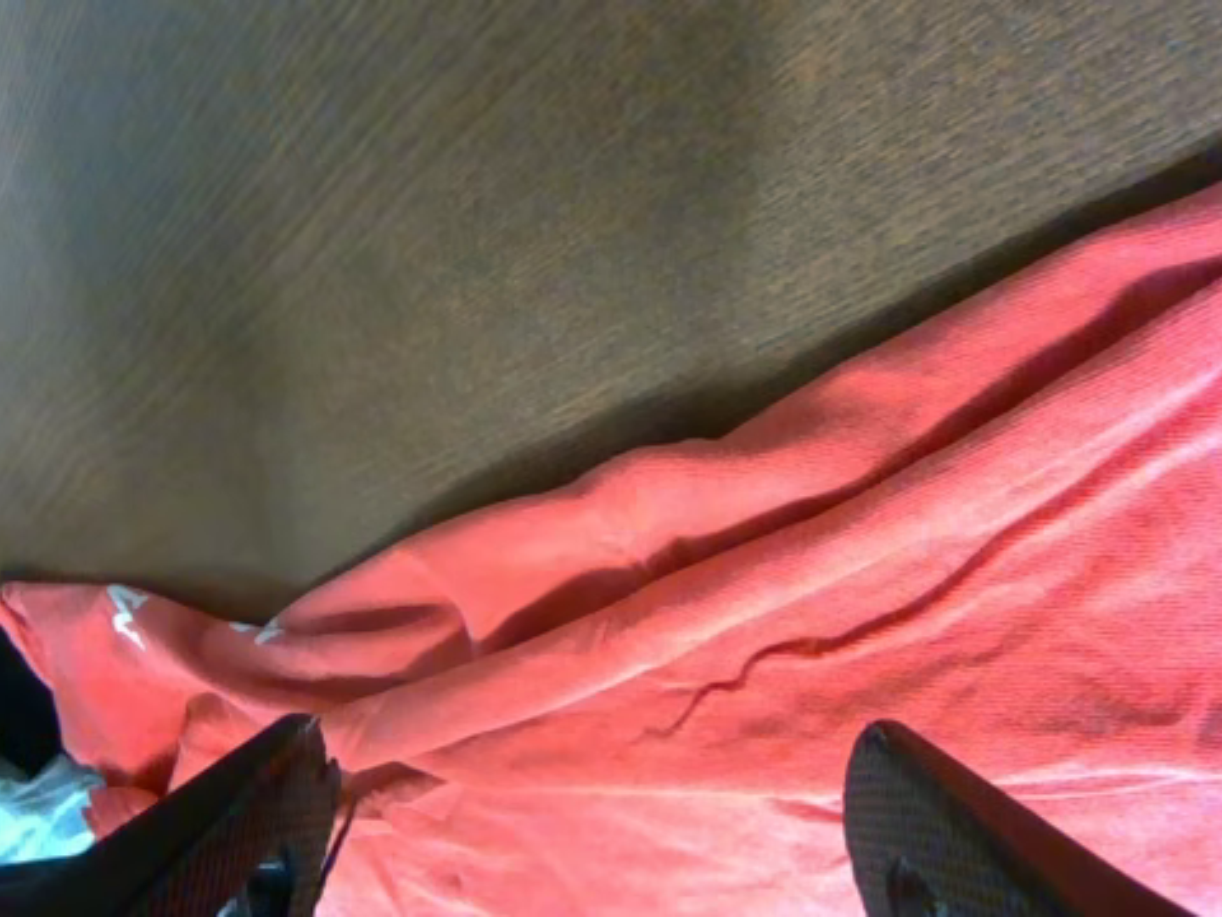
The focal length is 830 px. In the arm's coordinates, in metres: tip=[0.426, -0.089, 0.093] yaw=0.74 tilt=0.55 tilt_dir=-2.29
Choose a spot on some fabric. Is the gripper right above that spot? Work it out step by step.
Fabric: pixel (1039, 546)
Where the gripper would land: (822, 460)
Gap right in the image ≈ 0.040 m
Gap up in the image ≈ -0.010 m
Image right, in the arm's axes = (cos(yaw), sin(yaw)) = (cos(0.74), sin(0.74)) = (0.738, 0.674)
Image up, in the arm's axes = (-sin(yaw), cos(yaw)) = (-0.674, 0.738)
Move = gap right × image right + gap up × image up = 0.040 × (0.738, 0.674) + (-0.010) × (-0.674, 0.738) = (0.036, 0.020) m
Target = tip + move = (0.426, -0.089) + (0.036, 0.020) = (0.462, -0.069) m
Distance to move = √(0.036² + 0.020²) = 0.041 m
Lined up (within 0.02 m)? 0.041 ≥ 0.02, so no
